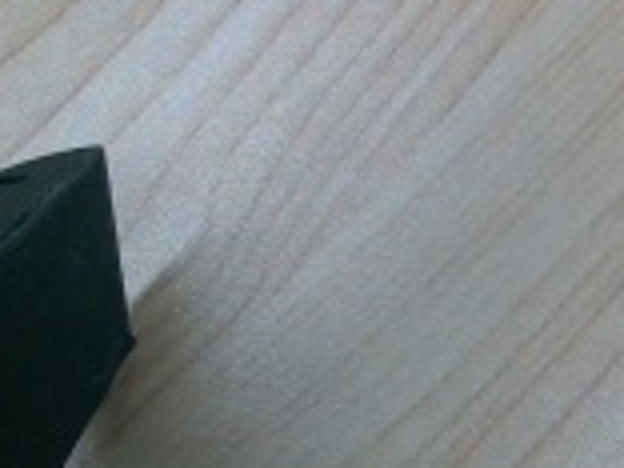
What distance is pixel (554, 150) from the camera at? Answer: 10.8 cm.
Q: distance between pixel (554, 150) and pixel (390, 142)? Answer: 2.1 cm.
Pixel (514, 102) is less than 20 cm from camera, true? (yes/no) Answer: Yes.
